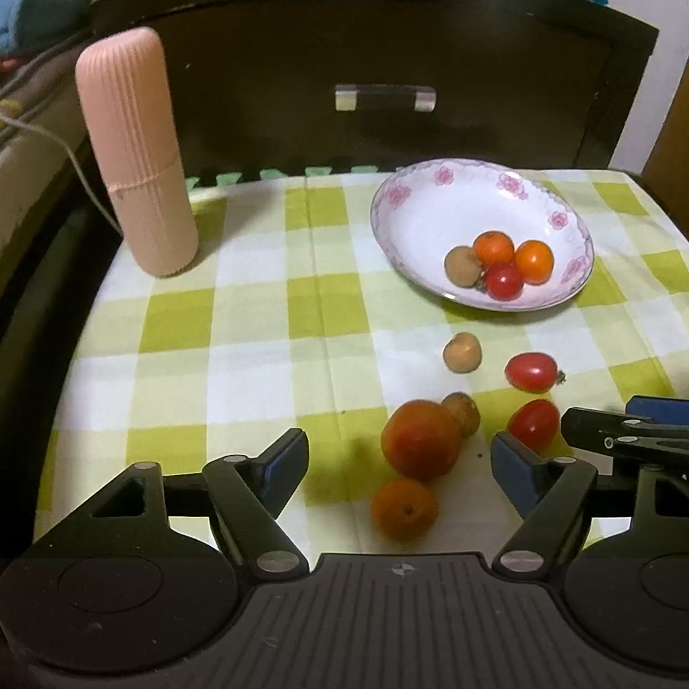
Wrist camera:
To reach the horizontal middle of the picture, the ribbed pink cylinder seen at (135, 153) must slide right.
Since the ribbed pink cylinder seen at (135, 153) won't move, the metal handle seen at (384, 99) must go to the left in the image to meet it.
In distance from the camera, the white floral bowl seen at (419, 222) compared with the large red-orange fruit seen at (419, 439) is farther.
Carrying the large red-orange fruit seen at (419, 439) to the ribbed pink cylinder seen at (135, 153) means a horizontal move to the left in the frame.
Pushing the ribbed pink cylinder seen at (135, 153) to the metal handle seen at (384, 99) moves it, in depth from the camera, farther
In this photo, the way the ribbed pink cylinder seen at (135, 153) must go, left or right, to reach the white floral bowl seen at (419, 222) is right.
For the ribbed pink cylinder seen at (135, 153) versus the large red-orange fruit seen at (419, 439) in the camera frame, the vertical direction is up.
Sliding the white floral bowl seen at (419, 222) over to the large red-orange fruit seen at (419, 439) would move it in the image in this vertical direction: down.
